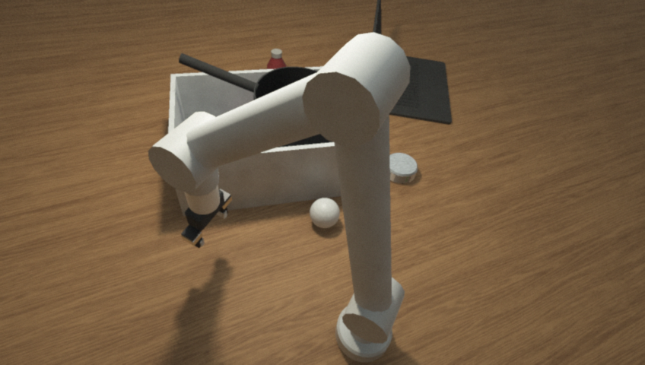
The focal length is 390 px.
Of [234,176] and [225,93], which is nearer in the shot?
[234,176]

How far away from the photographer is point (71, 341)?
664mm

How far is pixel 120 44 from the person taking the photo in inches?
51.35

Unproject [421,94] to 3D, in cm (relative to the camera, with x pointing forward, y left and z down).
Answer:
(123.7, -31.9, -28.2)

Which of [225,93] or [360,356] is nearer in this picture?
[360,356]

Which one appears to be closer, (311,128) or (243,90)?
(311,128)

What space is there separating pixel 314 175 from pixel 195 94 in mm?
380

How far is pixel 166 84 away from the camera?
117.8 centimetres

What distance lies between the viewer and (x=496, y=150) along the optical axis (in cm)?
110.0

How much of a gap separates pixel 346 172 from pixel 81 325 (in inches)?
23.25

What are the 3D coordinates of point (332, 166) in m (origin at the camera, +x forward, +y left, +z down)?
(0.850, -0.021, -0.034)

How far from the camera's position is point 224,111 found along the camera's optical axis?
102.5 centimetres

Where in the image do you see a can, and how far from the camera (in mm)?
(402, 168), 969 mm

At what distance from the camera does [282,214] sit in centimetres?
88.5

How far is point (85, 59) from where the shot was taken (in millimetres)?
1227

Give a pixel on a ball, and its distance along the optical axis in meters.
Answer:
[324,213], 0.822 meters

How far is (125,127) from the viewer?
1033 millimetres

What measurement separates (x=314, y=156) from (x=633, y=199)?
868 mm

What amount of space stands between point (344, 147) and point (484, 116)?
38.11 inches
